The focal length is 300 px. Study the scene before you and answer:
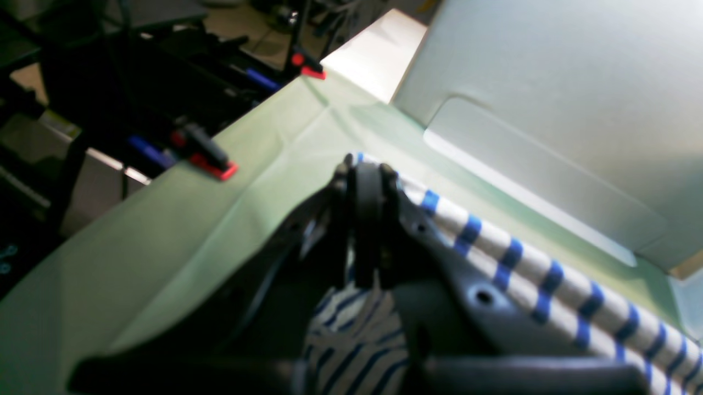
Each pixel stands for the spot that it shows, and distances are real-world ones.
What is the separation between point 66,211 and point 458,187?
32.49 inches

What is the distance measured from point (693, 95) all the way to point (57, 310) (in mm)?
893

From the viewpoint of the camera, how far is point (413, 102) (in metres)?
0.67

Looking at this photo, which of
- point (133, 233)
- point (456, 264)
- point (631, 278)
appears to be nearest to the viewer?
point (456, 264)

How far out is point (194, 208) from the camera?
0.36 meters

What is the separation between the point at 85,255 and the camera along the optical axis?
28.7 centimetres

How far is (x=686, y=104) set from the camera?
49.5cm

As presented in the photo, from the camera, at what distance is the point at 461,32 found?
55.1cm

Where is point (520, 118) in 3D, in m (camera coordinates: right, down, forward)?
(0.334, -0.168, 0.608)

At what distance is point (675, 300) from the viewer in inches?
24.72

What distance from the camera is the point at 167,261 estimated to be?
1.022 ft

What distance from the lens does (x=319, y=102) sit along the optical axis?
61.1 centimetres

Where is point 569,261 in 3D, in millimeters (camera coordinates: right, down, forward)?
(412, 118, 575)

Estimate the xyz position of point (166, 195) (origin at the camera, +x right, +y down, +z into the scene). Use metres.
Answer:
(-0.230, -0.006, 0.360)

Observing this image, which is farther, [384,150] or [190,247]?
[384,150]

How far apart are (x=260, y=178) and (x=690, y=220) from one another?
85.4 centimetres

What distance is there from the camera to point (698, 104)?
48.7cm

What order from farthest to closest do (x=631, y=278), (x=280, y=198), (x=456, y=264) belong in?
(x=631, y=278), (x=280, y=198), (x=456, y=264)

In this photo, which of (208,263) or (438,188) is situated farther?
(438,188)

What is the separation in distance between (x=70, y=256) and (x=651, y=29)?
2.688 ft

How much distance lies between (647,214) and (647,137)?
188 millimetres

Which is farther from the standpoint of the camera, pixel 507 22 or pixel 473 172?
pixel 473 172

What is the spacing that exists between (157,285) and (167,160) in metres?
0.22
